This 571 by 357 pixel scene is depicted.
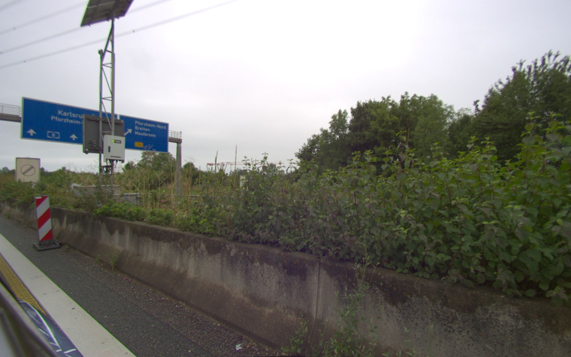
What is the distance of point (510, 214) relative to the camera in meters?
1.82

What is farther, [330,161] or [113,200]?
[330,161]

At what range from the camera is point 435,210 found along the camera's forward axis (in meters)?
2.27

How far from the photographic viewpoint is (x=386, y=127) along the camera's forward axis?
31.7 meters

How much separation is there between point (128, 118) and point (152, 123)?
321 centimetres

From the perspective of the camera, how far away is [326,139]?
35818mm

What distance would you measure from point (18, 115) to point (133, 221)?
36885 millimetres

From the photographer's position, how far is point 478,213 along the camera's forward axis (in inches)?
81.1

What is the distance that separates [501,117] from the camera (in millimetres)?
24301

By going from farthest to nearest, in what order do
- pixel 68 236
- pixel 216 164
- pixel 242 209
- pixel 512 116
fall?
1. pixel 512 116
2. pixel 68 236
3. pixel 216 164
4. pixel 242 209

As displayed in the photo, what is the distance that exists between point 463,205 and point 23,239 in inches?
410

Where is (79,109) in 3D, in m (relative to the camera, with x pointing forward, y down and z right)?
(34.66, -7.67, -23.58)

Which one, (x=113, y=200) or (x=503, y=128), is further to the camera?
(x=503, y=128)

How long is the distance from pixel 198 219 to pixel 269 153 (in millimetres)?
2762

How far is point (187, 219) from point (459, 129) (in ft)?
91.8

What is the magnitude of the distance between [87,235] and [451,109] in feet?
91.0

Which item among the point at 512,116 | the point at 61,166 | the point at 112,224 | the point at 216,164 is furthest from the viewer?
the point at 512,116

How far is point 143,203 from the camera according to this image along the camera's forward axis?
22.6 feet

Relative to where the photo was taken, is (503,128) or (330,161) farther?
(330,161)

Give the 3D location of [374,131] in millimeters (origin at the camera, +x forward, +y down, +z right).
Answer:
(32952, -4960, 10349)

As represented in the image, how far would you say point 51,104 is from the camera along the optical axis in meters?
32.7

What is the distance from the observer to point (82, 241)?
254 inches

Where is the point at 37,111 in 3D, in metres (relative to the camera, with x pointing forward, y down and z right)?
(31.71, -6.85, -26.09)
